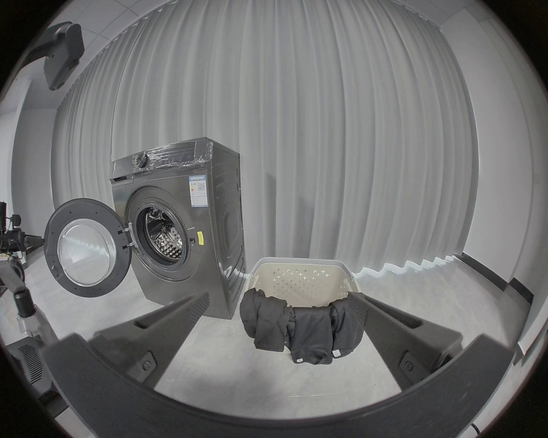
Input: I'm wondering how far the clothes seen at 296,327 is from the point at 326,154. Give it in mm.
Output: Looks like 866 mm.
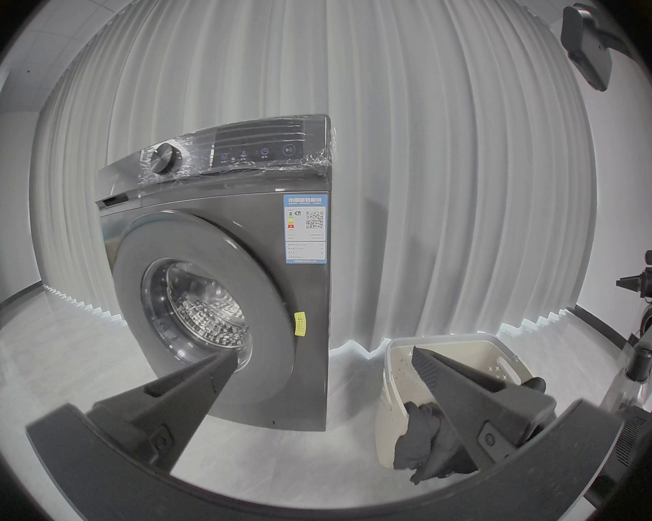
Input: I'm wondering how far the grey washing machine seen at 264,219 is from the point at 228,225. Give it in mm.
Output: Looks like 66 mm.
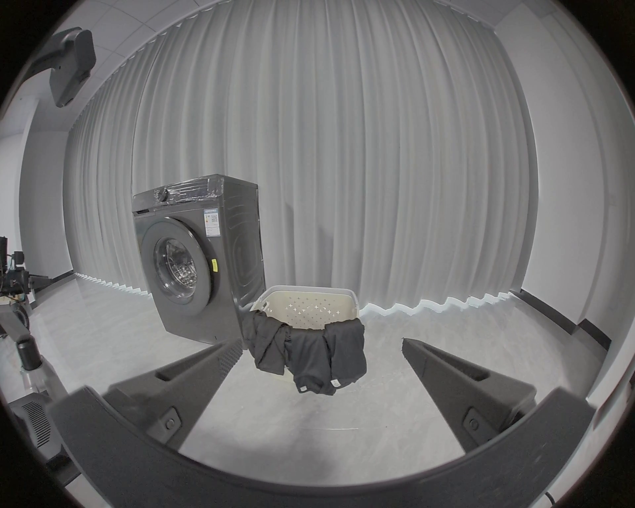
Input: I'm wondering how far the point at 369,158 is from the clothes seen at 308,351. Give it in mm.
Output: Looks like 966 mm.
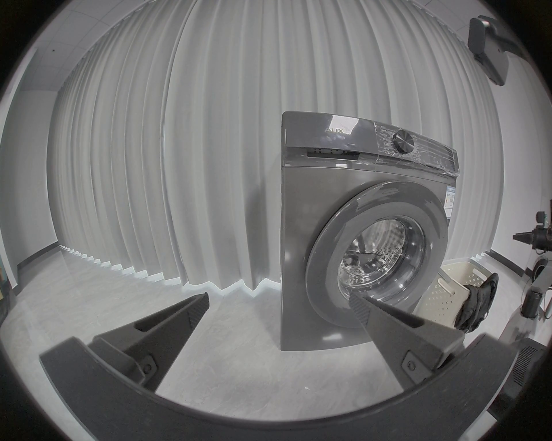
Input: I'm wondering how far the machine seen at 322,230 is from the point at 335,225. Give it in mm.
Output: Looks like 41 mm.
